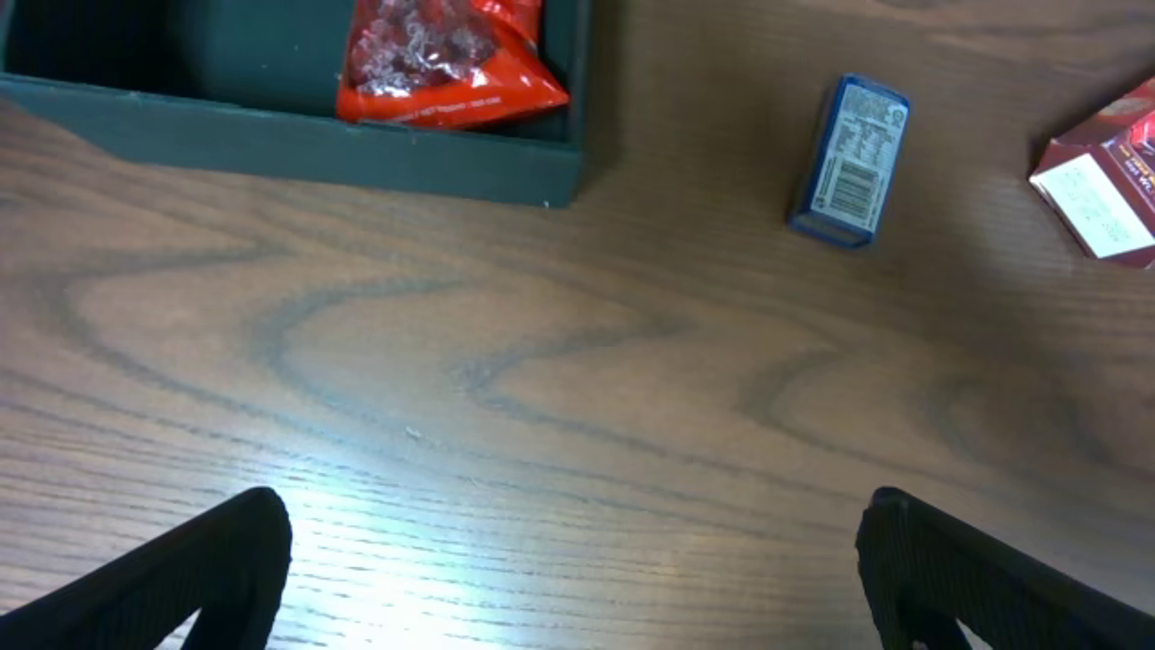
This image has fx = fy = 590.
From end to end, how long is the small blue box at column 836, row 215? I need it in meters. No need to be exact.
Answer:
approx. 0.08 m
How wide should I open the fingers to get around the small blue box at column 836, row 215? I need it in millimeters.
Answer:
approx. 40 mm
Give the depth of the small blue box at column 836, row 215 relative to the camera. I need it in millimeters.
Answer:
approx. 279 mm
